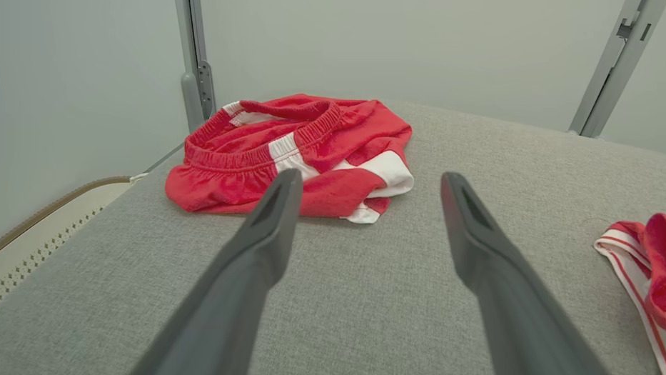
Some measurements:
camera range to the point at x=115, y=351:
216 mm.
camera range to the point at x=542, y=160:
382 mm.
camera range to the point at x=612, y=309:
231 mm.
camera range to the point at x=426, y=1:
730 mm.
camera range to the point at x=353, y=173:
275 mm.
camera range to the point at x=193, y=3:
879 mm.
